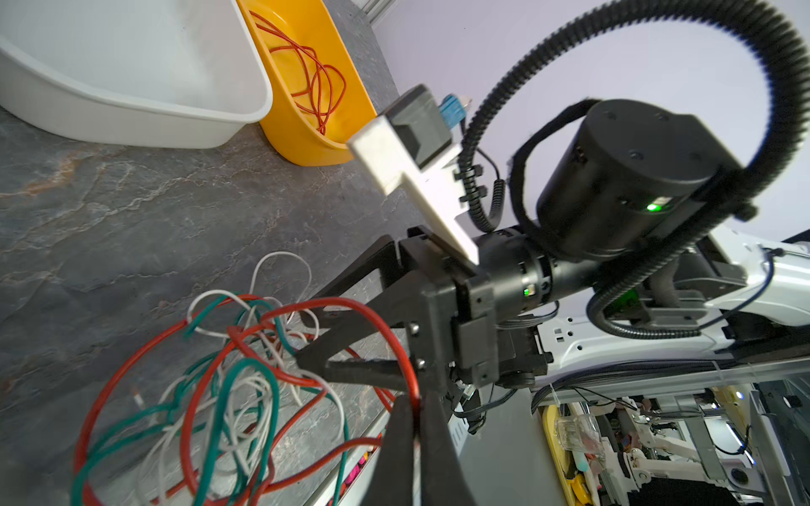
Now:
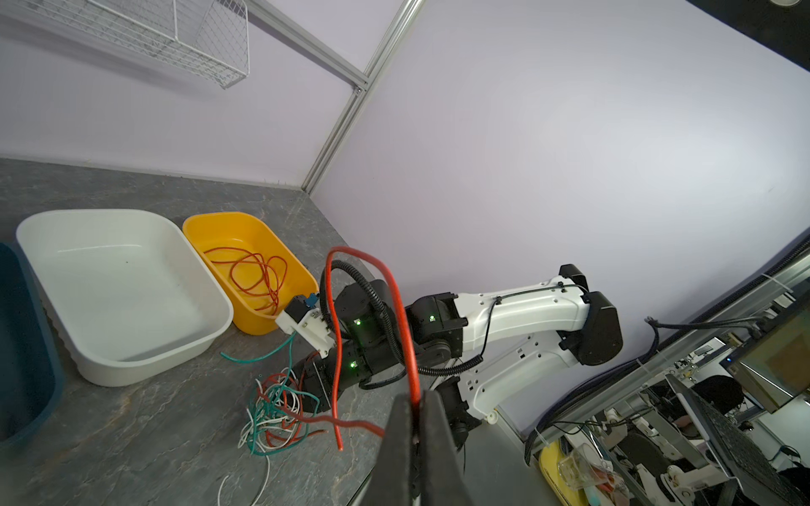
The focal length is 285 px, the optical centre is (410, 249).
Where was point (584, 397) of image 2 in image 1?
[626, 376]
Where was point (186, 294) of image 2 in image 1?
[196, 49]
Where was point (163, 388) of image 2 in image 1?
[141, 175]
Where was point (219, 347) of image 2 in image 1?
[238, 154]
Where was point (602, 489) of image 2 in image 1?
[587, 456]
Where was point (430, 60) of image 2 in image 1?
out of view
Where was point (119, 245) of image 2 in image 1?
out of view
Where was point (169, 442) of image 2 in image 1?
[142, 262]
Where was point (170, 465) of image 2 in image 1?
[140, 300]
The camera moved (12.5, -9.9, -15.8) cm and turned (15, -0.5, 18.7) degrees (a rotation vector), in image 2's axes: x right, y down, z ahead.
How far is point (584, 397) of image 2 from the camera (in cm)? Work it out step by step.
Same point in image 1: (626, 376)
Lens distortion: small, but non-square pixels can throw off triangulation
Depth by eye ≈ 71.0 cm
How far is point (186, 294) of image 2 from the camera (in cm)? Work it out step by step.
Same point in image 1: (196, 49)
Lens distortion: small, but non-square pixels can throw off triangulation
Depth by eye ≈ 46.3 cm
